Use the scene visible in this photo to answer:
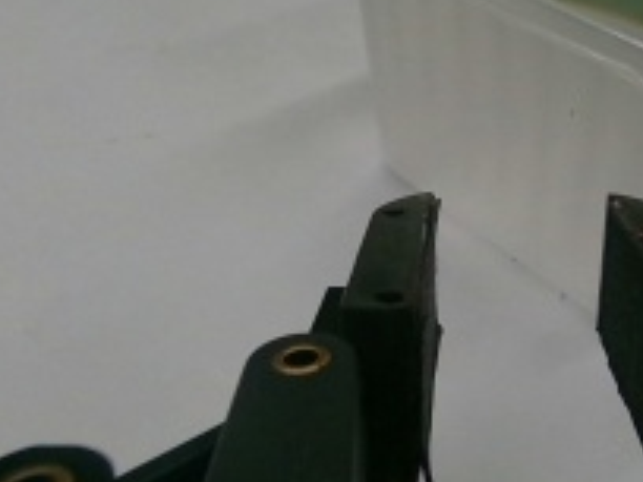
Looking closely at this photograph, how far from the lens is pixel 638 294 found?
82mm

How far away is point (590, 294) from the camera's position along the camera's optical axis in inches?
7.78

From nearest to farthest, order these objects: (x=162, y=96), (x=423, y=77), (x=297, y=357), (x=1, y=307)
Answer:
1. (x=297, y=357)
2. (x=423, y=77)
3. (x=1, y=307)
4. (x=162, y=96)

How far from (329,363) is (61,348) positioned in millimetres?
166

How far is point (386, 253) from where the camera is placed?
0.087 meters

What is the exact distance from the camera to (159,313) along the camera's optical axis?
0.223 m

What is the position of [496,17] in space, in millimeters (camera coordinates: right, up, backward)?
(43, 56, -164)

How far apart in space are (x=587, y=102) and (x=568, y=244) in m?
0.052

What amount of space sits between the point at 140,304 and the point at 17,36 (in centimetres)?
19.7

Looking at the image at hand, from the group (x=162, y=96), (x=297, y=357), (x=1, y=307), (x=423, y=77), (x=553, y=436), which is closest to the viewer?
(x=297, y=357)

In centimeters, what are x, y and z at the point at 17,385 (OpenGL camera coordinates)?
(-8.2, -4.0, -21.0)

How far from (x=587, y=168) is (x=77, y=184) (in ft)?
0.616

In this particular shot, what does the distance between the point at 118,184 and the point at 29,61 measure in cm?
10.8

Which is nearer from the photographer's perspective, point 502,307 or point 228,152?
point 502,307

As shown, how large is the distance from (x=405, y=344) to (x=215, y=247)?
0.173 meters

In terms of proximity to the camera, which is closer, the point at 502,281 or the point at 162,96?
the point at 502,281

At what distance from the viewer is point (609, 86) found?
14.4 centimetres

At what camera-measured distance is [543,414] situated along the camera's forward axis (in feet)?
0.603

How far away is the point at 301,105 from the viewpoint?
300mm

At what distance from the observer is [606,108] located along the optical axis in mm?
148

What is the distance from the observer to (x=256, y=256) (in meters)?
0.237

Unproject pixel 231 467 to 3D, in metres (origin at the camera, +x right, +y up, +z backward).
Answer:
(-0.007, -0.018, -0.059)

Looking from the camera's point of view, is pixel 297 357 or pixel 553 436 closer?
pixel 297 357
